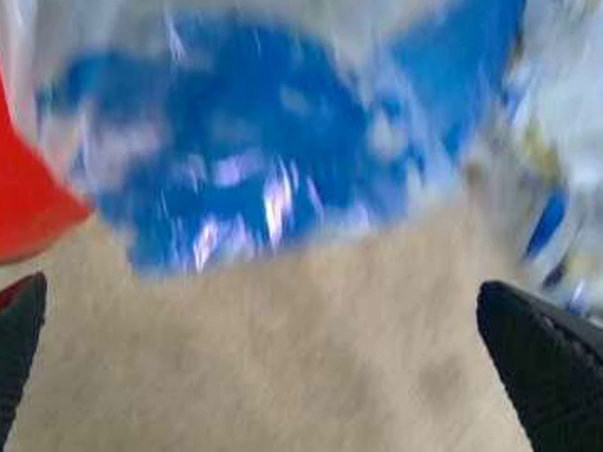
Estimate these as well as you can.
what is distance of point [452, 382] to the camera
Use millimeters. 783 millimeters.
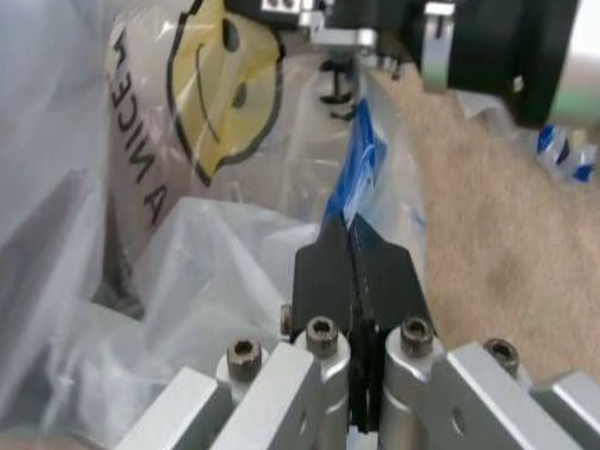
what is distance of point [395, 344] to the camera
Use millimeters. 90 millimeters.
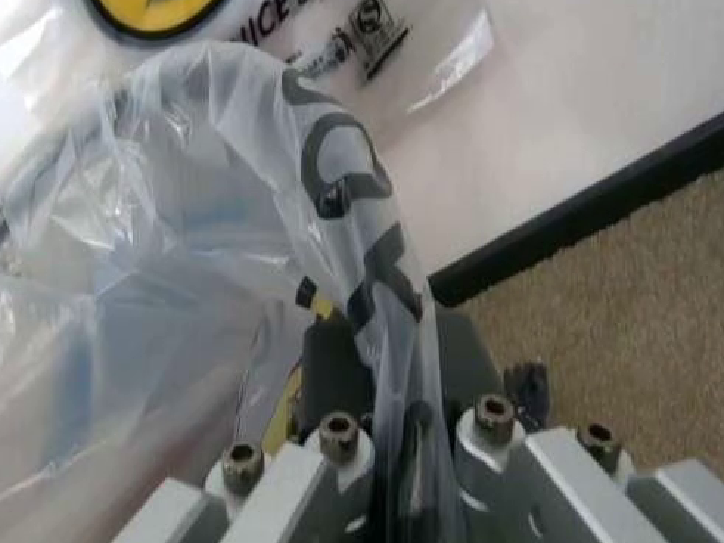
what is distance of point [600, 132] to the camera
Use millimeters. 453 millimeters.
